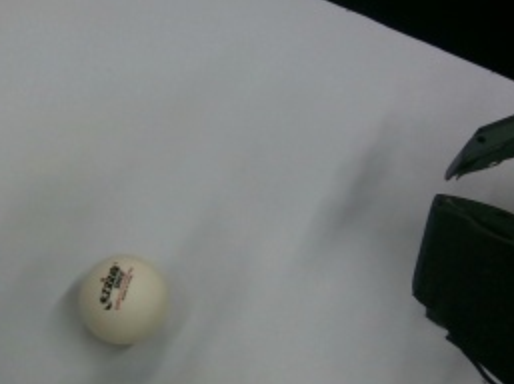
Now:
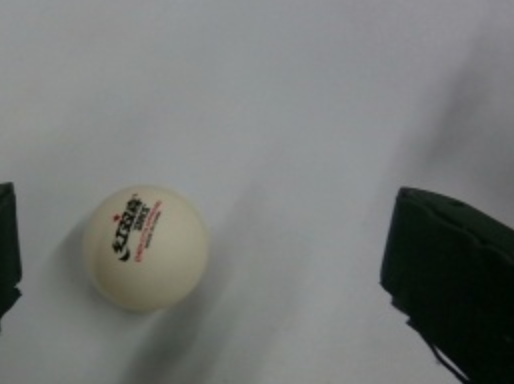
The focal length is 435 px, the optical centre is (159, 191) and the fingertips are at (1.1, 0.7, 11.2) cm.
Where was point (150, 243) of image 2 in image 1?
[125, 297]
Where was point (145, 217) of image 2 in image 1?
[121, 279]
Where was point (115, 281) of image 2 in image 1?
[101, 323]
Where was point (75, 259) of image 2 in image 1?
[73, 306]
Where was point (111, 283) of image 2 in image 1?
[99, 324]
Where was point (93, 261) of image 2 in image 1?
[86, 309]
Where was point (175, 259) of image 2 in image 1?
[142, 307]
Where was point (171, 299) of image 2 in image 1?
[140, 336]
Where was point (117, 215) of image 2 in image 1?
[103, 277]
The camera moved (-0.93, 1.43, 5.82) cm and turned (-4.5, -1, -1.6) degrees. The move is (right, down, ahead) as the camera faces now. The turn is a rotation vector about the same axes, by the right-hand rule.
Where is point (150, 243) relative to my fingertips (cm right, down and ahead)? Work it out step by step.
In image 1: (125, 297)
Lens distortion: small
Corrected for the turn = (125, 297) rotated by (4.5, 1, 1.6) degrees = (131, 260)
Parallax in x = 131 − 150 = -19 px
Pixels from centre = 131 − 159 = -28 px
Depth = (focal length × move right − pixels from centre × move ahead) ÷ parallax = (435 × (-0.93) − (-28) × 5.82) ÷ (-19) = (-404.55 − (-162.96)) ÷ (-19) = -241.59 ÷ (-19) = 12.7 cm
Right of the camera = (x − centre x) × depth ÷ focal length = (150 − 159) × 12.7 ÷ 435 = -0.3 cm
Down from the camera = (y − centre y) × depth ÷ focal length = (243 − 191) × 12.7 ÷ 435 = 1.5 cm
From the fingertips = (right, down, depth) − fingertips = (-0.3, 1.5, 12.7) − (1.1, 0.7, 11.2) = (-1.4, 0.8, 1.5) cm
Between the fingers? maybe
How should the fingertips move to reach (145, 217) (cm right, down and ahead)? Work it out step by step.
In image 1: (121, 279)
Lens distortion: small
Corrected for the turn = (121, 279) rotated by (4.5, 1, 1.6) degrees = (127, 243)
Parallax in y = 243 − 217 = 26 px
Pixels from centre = 243 − 191 = 52 px
Depth = (focal length × move down − pixels from centre × move ahead) ÷ parallax = (435 × 1.43 − 52 × 5.82) ÷ 26 = (622.05 − 302.64) ÷ 26 = 319.41 ÷ 26 = 12.3 cm
Right of the camera = (x − centre x) × depth ÷ focal length = (145 − 159) × 12.3 ÷ 435 = -0.4 cm
Down from the camera = (y − centre y) × depth ÷ focal length = (217 − 191) × 12.3 ÷ 435 = 0.7 cm
From the fingertips = (right, down, depth) − fingertips = (-0.4, 0.7, 12.3) − (1.1, 0.7, 11.2) = (-1.5, 0.0, 1.1) cm
Between the fingers? maybe
